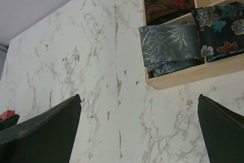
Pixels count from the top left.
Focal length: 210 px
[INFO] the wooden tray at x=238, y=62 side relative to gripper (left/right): right
